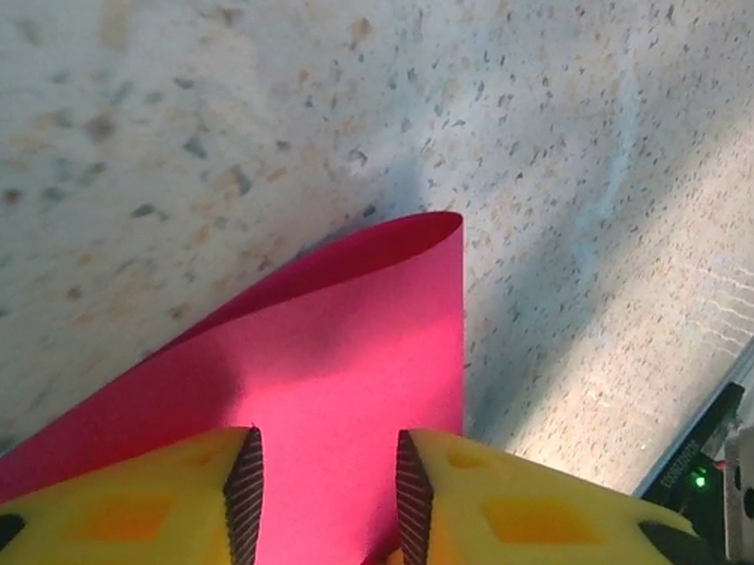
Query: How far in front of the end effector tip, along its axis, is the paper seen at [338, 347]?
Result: Around 1.7 cm
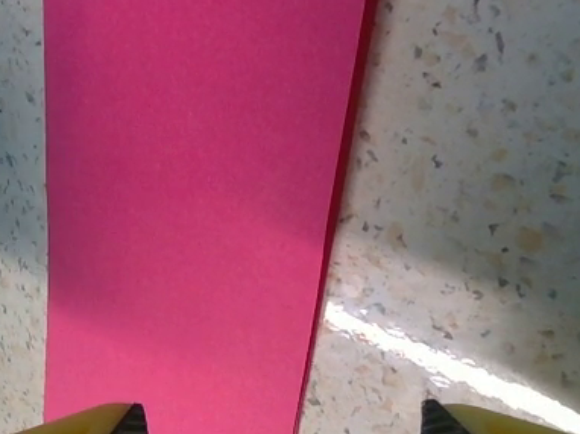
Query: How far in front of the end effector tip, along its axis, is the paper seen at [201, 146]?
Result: Around 6.3 cm
